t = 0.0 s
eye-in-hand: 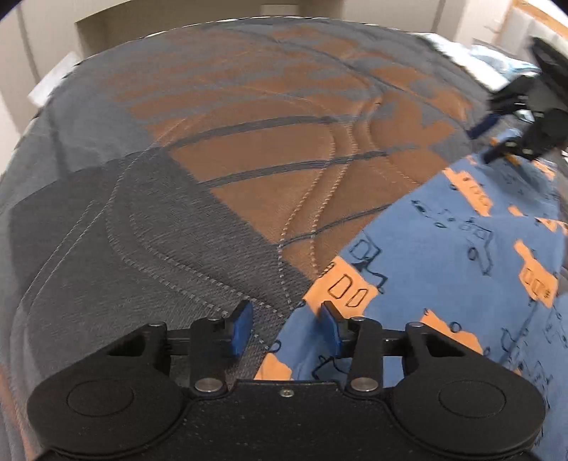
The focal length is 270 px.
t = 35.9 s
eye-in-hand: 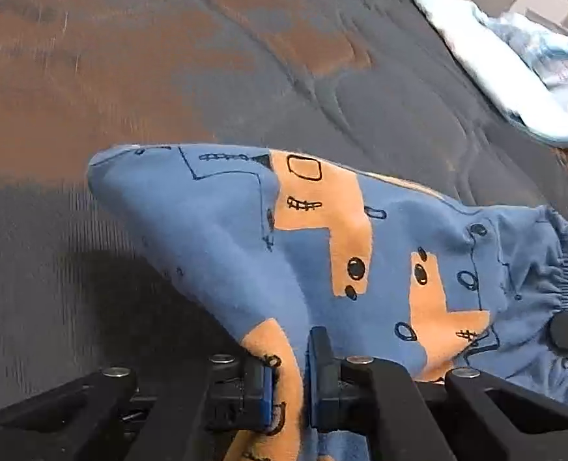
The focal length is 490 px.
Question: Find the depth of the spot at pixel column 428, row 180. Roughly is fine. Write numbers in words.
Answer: forty-five centimetres

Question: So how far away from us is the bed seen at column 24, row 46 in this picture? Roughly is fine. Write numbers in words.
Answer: thirty-two centimetres

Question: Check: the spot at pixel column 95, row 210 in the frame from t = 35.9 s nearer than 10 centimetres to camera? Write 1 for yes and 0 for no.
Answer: 0

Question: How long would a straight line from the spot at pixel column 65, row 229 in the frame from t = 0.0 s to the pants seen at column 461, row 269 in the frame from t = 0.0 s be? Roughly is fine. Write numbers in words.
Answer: thirty-five centimetres

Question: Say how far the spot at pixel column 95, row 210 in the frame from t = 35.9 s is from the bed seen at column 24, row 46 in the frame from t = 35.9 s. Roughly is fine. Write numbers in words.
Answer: seventeen centimetres

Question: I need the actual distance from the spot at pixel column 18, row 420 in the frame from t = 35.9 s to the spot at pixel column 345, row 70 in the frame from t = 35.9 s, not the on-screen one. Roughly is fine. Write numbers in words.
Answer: fifty-two centimetres

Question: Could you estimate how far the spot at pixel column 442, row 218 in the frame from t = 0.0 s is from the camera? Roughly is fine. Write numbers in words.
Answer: twenty-two centimetres

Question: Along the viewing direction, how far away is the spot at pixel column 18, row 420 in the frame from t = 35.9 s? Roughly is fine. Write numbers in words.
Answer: seven centimetres

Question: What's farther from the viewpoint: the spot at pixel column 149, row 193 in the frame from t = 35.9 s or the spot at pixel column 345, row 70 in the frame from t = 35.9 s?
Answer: the spot at pixel column 345, row 70 in the frame from t = 35.9 s

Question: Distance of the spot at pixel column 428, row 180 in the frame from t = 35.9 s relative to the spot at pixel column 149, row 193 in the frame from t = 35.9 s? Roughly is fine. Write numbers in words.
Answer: thirty-five centimetres

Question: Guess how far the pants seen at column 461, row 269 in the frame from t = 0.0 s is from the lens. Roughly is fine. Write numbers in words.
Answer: nineteen centimetres

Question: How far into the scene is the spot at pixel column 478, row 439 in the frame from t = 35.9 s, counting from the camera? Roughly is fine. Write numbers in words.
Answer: seven centimetres

